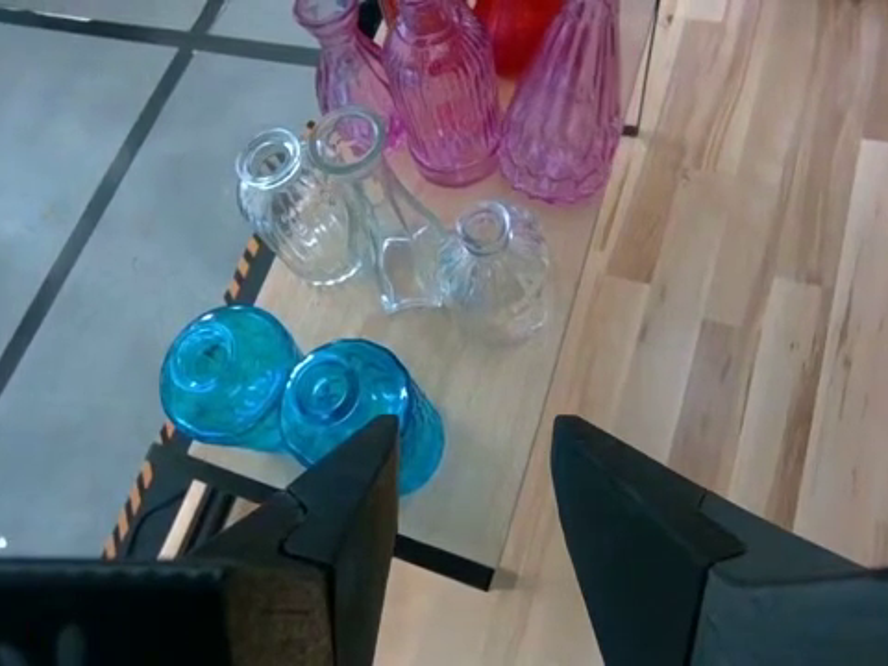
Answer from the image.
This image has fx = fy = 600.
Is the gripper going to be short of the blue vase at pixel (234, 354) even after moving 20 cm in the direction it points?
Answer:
No
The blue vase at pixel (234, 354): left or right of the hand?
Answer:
Should be left.
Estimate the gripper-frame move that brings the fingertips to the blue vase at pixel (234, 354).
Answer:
Go 10.1 cm left, 4.6 cm down and 16.1 cm forward.
